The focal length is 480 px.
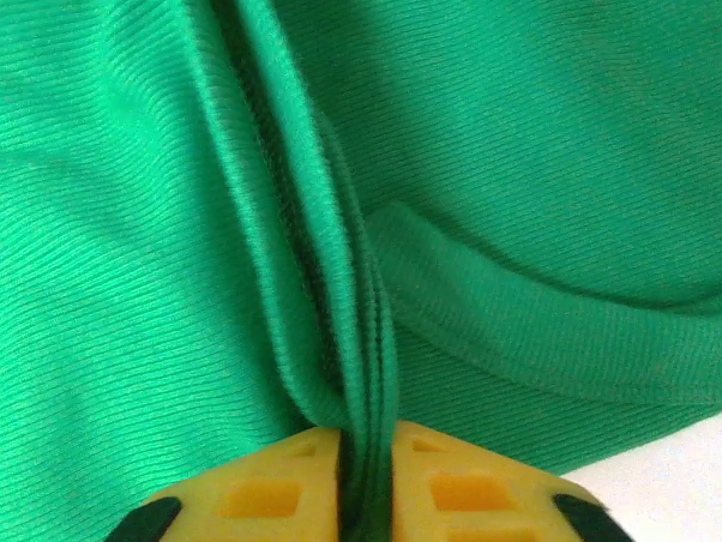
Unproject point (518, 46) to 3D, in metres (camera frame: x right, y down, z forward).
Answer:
(0.039, -0.055, 0.117)

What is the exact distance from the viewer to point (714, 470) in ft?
0.420

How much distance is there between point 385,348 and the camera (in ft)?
0.303

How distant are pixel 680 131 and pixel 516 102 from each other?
0.147ft

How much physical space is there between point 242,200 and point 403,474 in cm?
5.7

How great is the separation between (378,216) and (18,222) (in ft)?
0.253

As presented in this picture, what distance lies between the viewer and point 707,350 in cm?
11.5

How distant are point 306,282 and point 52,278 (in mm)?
53

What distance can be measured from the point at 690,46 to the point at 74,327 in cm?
16.4

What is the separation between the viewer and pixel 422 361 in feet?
0.361

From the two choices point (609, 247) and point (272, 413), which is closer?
point (272, 413)

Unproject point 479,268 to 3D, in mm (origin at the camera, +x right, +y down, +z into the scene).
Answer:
(28, -1, 113)

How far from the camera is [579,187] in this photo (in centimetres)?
11.9

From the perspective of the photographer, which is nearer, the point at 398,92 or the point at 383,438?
the point at 383,438

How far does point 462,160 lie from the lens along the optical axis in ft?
0.381

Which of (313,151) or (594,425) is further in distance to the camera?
(594,425)

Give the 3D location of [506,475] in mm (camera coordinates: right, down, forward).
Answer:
(21, 30, 69)

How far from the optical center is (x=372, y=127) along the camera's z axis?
0.115m

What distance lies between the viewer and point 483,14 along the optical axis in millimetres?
117

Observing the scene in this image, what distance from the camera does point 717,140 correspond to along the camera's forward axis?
0.402ft

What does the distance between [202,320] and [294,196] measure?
3.2 cm
